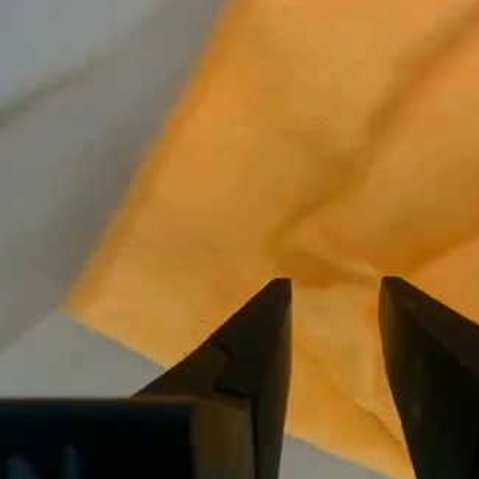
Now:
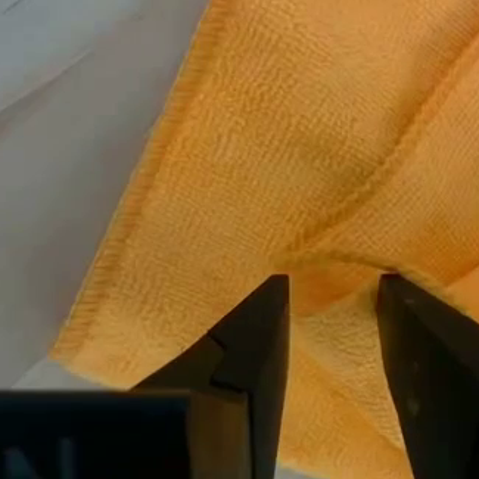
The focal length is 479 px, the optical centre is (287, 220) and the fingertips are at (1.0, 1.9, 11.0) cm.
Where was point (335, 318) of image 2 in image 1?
[321, 289]
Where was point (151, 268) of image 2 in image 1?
[158, 236]
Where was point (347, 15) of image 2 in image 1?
[338, 29]
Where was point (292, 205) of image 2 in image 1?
[283, 188]
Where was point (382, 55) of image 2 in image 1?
[372, 64]
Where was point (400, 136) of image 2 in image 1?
[379, 134]
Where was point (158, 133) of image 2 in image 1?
[171, 122]
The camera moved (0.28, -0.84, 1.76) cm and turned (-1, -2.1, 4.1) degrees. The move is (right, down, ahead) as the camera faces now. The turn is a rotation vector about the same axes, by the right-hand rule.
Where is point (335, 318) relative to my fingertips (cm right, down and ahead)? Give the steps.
Match in image 1: (321, 289)
Lens distortion: small
With the camera's turn undone = (321, 289) rotated by (1, 2.1, -4.1) degrees = (343, 277)
Shift in y = 277 - 318 = -41 px
Pixels from centre = 277 - 220 = 57 px
Depth = (focal length * move down - pixels from centre * move ahead) / shift = (479 * (-0.84) - 57 * 1.76) / (-41) = (-402.36 - 100.32) / (-41) = -502.68 / (-41) = 12.3 cm
Right of the camera = (x - centre x) * depth / focal length = (335 - 287) * 12.3 / 479 = 1.2 cm
Down from the camera = (y - centre y) * depth / focal length = (318 - 220) * 12.3 / 479 = 2.5 cm
Offset = (right, down, depth) - fingertips = (1.2, 2.5, 12.3) - (1.0, 1.9, 11.0) = (0.2, 0.6, 1.3) cm
Between the fingers? maybe
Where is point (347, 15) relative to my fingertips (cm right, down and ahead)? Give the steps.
Match in image 1: (338, 29)
Lens distortion: small
With the camera's turn undone = (338, 29) rotated by (1, 2.1, -4.1) degrees = (342, 15)
Shift in x = 342 - 347 = -5 px, too small to triangulate
Depth by eye: about 12.0 cm
Right of the camera = (x - centre x) * depth / focal length = (347 - 287) * 12.0 / 479 = 1.5 cm
Down from the camera = (y - centre y) * depth / focal length = (15 - 220) * 12.0 / 479 = -5.1 cm
Offset = (right, down, depth) - fingertips = (1.5, -5.1, 12.0) - (1.0, 1.9, 11.0) = (0.5, -7.0, 1.0) cm
Between the fingers? no
